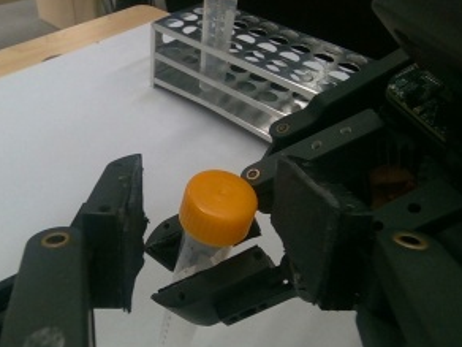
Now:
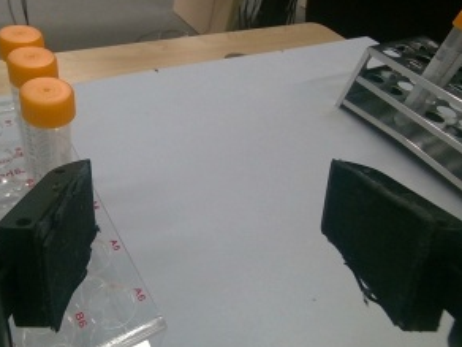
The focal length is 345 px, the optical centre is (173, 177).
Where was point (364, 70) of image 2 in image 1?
[162, 46]
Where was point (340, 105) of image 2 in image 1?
[154, 84]
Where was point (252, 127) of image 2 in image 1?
[57, 134]
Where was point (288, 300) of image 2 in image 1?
hidden
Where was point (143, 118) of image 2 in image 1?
out of view
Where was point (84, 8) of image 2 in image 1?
out of view
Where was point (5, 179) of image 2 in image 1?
out of view
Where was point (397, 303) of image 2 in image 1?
on the gripper
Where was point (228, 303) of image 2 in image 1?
hidden
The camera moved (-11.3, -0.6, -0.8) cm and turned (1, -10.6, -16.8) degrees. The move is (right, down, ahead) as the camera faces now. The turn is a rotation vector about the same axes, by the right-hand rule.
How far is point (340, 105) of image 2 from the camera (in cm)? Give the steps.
Same point in image 1: (154, 84)
Lens distortion: small
With the camera's turn undone = (154, 84) rotated by (-1, 10.6, 16.8) degrees = (244, 97)
Shift in x = 244 − 340 = -96 px
Pixels from centre = 244 − 173 = 71 px
Depth = (focal length × move right − pixels from centre × move ahead) / shift = (345 × (-11.3) − 71 × (-0.8)) / (-96) = (-3898.5 − (-56.8)) / (-96) = -3841.7 / (-96) = 40.0 cm
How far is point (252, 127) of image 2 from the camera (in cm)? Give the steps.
Same point in image 1: (57, 134)
Lens distortion: small
With the camera's turn undone = (57, 134) rotated by (-1, 10.6, 16.8) degrees = (139, 120)
Shift in x = 139 − 252 = -113 px
Pixels from centre = 139 − 173 = -34 px
Depth = (focal length × move right − pixels from centre × move ahead) / shift = (345 × (-11.3) − (-34) × (-0.8)) / (-113) = (-3898.5 − 27.2) / (-113) = -3925.7 / (-113) = 34.7 cm
